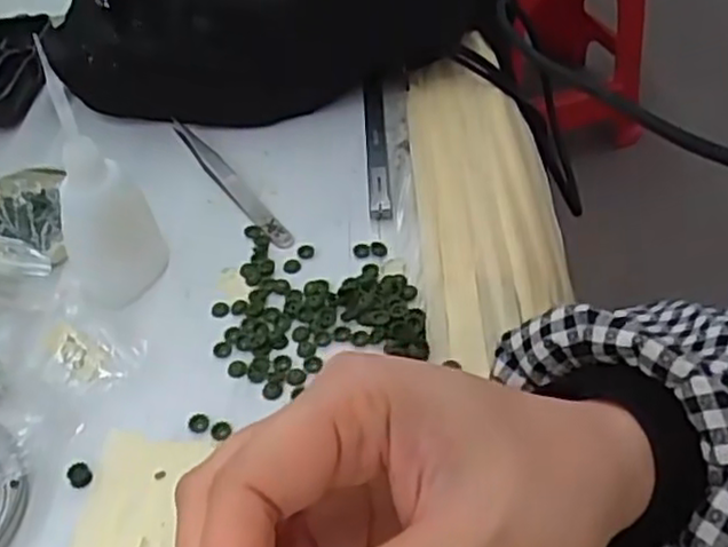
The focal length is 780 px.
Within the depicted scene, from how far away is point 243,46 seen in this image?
0.414m

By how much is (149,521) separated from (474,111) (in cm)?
28.0

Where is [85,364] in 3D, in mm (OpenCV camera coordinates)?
(-121, 40, 333)

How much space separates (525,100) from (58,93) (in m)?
0.287

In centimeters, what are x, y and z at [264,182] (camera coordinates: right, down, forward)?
(-5.3, -4.9, 41.5)

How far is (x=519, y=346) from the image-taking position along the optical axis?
280 mm

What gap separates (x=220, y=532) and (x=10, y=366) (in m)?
0.210

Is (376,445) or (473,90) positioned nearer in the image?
(376,445)

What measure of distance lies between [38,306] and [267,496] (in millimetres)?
233

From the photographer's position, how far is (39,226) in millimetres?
377

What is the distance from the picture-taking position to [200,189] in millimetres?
420

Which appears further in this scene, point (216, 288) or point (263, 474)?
point (216, 288)

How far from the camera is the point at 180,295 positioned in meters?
0.369

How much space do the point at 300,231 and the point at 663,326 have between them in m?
0.171

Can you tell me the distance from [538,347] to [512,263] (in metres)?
0.089

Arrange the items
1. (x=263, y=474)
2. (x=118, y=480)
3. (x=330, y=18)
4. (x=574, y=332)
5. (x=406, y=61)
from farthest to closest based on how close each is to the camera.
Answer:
(x=406, y=61)
(x=330, y=18)
(x=118, y=480)
(x=574, y=332)
(x=263, y=474)

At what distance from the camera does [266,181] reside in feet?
1.362

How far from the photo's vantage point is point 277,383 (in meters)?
0.324

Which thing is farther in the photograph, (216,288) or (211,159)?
(211,159)

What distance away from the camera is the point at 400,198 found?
1.303 feet

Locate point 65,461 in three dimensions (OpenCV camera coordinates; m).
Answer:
(-0.117, 0.074, 0.300)

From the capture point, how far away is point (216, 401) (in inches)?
12.62

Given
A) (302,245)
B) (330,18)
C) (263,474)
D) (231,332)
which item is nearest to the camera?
(263,474)
